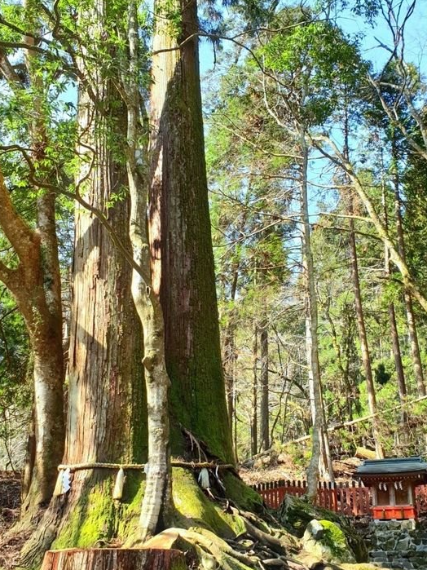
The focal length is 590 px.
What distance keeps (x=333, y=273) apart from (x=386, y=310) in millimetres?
2428

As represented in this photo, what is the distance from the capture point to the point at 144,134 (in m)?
5.23

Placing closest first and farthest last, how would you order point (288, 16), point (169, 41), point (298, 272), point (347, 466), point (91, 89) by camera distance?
point (91, 89), point (169, 41), point (288, 16), point (298, 272), point (347, 466)

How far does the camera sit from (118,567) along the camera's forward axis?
2.72 m

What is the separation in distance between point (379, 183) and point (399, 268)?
4084 mm

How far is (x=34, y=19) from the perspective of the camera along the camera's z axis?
18.7 feet

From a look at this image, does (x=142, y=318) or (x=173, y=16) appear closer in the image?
(x=142, y=318)

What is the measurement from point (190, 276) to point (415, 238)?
1307cm

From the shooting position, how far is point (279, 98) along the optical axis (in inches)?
522

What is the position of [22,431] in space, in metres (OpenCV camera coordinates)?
(-4.62, 3.56, 14.57)

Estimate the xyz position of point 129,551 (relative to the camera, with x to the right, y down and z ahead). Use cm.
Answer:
(-39, 125, 278)

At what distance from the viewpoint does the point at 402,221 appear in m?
17.3

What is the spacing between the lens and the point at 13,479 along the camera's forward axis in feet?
34.4

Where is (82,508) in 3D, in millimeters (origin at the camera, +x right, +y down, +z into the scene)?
(-948, 1627, 4349)

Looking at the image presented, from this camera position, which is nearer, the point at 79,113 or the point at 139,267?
the point at 139,267

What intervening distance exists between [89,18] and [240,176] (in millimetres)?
8625

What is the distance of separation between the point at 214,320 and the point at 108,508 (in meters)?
2.30

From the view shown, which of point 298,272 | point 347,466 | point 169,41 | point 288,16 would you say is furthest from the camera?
point 347,466

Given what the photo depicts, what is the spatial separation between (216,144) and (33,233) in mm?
9246

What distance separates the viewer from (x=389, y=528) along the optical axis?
11.3 m

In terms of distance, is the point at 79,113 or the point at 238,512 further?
the point at 79,113

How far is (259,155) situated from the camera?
45.8ft

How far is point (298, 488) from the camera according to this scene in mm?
12172
